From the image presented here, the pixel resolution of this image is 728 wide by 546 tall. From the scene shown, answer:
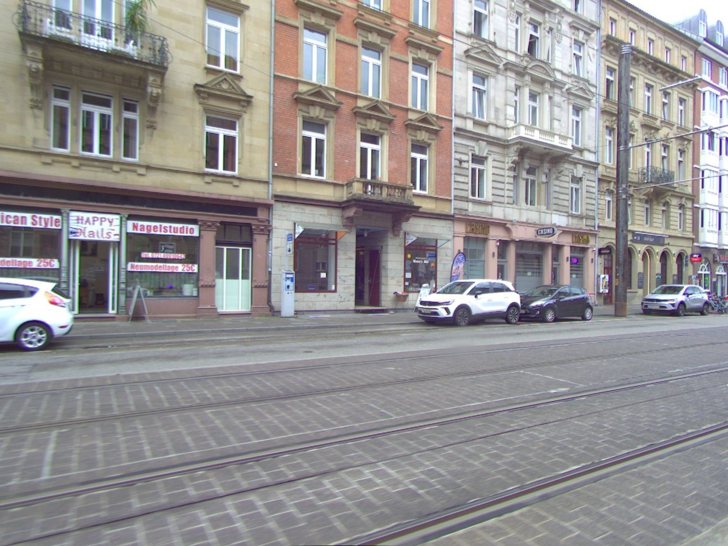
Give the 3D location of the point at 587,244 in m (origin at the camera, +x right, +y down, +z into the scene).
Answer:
(13.26, -1.64, 27.26)

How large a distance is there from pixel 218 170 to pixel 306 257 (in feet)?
25.2

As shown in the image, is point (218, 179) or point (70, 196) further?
point (218, 179)

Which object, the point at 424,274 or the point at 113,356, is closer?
the point at 113,356

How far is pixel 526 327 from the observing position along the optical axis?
1430 cm

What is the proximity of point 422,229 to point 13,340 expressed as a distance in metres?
15.5

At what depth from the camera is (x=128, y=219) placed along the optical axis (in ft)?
46.1

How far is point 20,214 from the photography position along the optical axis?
12589mm

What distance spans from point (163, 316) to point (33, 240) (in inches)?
293

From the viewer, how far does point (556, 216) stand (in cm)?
2579

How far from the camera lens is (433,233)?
20.2 meters

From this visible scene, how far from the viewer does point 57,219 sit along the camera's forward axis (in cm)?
1306

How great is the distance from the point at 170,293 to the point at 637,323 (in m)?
16.2

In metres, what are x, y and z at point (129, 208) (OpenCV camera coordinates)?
(-7.47, -1.96, 13.98)

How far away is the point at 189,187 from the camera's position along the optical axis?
15068mm

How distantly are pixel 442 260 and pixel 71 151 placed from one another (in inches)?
592

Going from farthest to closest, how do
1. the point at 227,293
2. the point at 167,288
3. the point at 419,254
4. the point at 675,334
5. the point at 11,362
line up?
1. the point at 419,254
2. the point at 227,293
3. the point at 167,288
4. the point at 675,334
5. the point at 11,362

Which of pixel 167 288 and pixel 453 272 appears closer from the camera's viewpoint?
pixel 167 288

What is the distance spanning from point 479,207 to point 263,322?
13215mm

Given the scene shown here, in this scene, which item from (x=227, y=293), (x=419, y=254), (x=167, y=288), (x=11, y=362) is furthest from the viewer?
(x=419, y=254)

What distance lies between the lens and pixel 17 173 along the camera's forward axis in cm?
1234

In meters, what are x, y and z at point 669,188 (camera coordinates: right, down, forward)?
(21.25, -5.64, 32.09)

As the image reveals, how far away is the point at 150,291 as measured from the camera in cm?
1472
